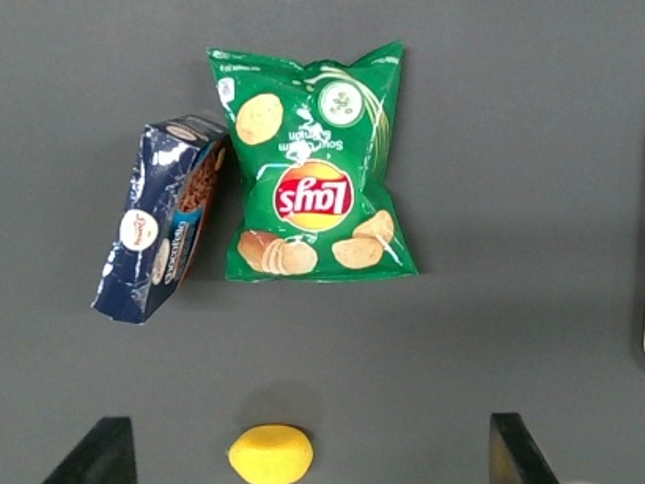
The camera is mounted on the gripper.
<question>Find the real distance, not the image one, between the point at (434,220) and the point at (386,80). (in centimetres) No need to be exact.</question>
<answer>14</answer>
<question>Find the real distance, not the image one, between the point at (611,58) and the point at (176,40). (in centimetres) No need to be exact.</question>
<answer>37</answer>
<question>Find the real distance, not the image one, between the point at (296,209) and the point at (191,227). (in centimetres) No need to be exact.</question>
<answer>9</answer>
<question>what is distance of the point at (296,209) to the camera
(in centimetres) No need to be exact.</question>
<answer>50</answer>
